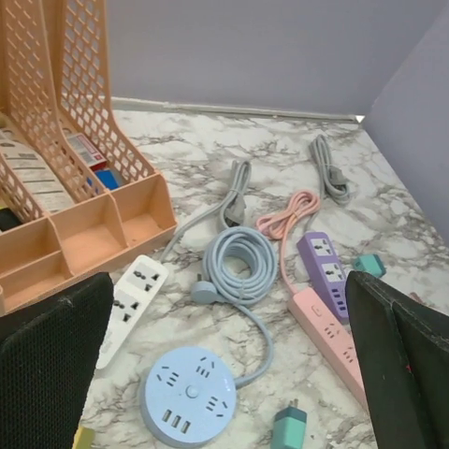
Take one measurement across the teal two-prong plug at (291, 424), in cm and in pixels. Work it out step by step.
Physical size ≈ 3.7 cm
Edges: (274, 422), (305, 427)
Apparent size = √((305 − 274)² + (427 − 422)²) = 31 px
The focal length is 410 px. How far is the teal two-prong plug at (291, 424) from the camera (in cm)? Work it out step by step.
Depth = focal length × physical size ÷ apparent size = 410 × 3.7 ÷ 31 = 48.9 cm
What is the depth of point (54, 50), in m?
0.594
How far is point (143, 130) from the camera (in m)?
0.730
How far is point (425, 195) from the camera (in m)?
0.977
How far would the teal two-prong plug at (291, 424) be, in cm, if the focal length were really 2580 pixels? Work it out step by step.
Depth = focal length × physical size ÷ apparent size = 2580 × 3.7 ÷ 31 = 307.9 cm
